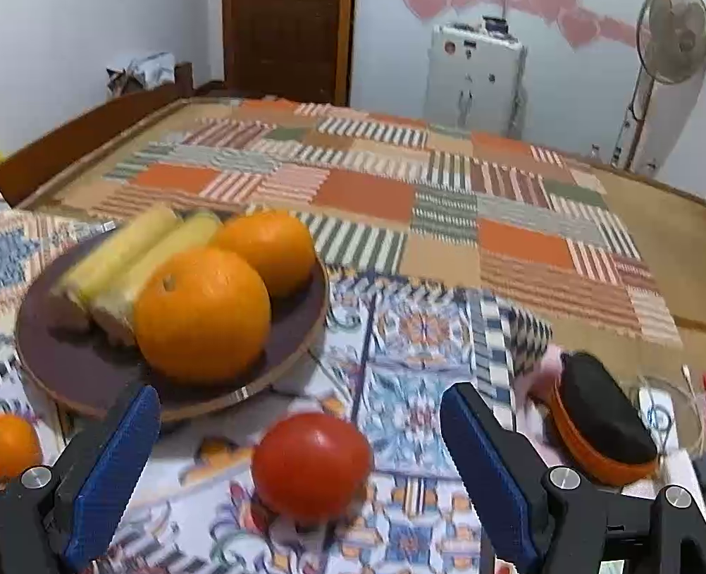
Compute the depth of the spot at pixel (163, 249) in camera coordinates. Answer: 241 millimeters
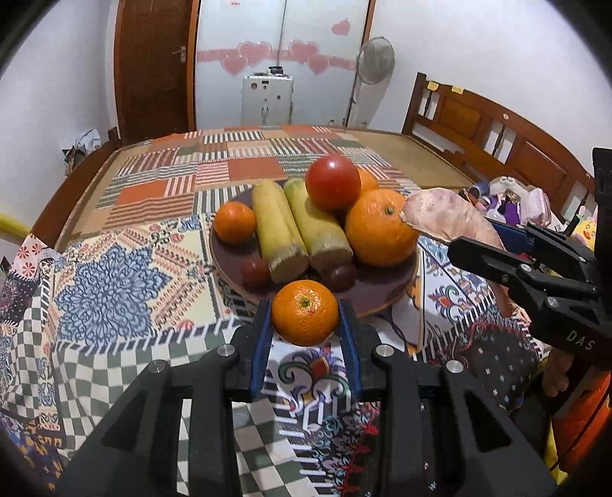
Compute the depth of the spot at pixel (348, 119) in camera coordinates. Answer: 1980 millimeters
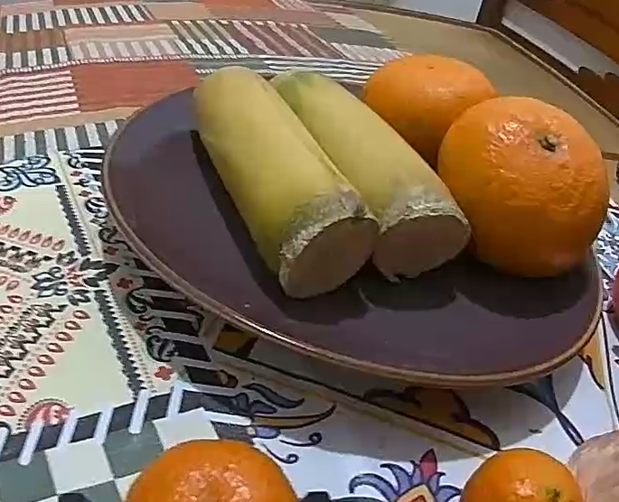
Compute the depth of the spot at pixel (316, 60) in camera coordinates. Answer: 942 millimeters
